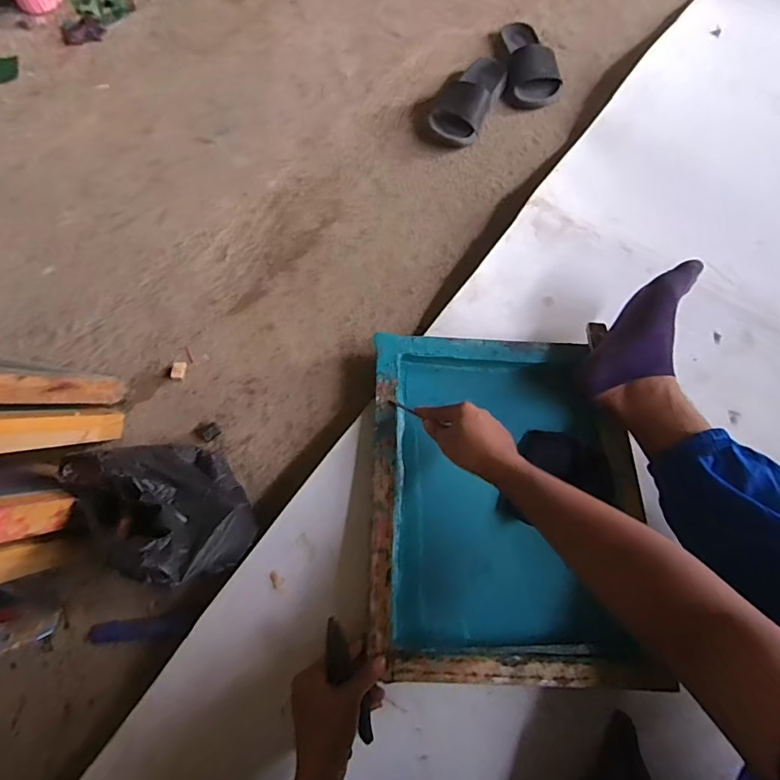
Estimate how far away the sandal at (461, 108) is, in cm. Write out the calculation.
Edges: (488, 57), (442, 144)
Actual size ~ 20.4 cm
Apparent size = sqrt((488 - 442)**2 + (144 - 57)**2) = 98 px
Focal length ~ 480 px
Distance = focal length * actual size / apparent size = 480 * 20.4 / 98 = 99.9 cm
